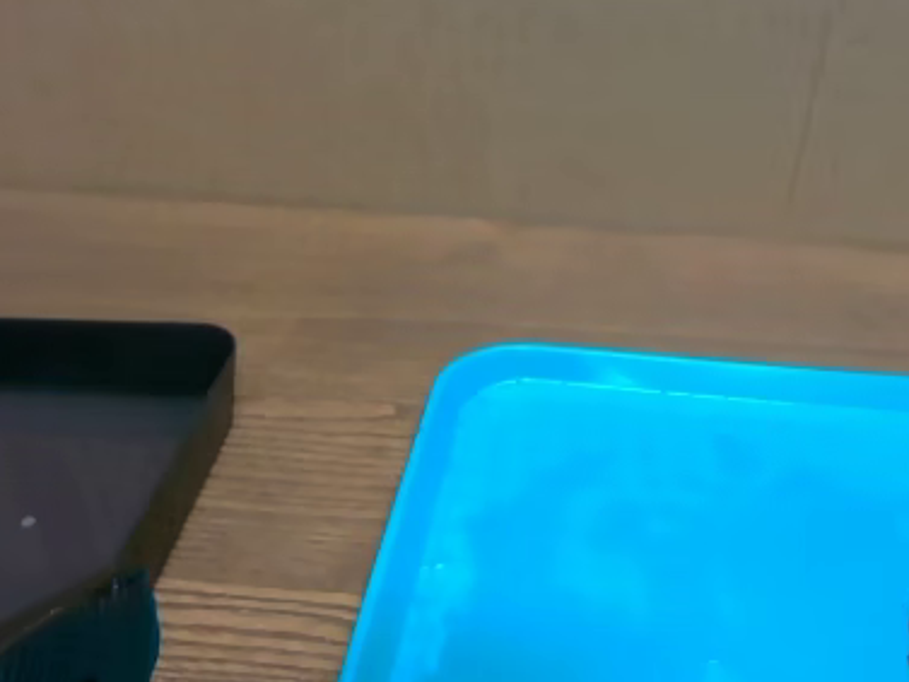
Forward gap along the gripper's axis between gripper tips and the black tray at (39,425) (cm)? Format: JSON
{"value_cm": 23.8}
Lateral shift needed to align the end effector with the black tray at (39,425) (cm)? Format: JSON Use signs: + is right.
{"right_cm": -23.4}
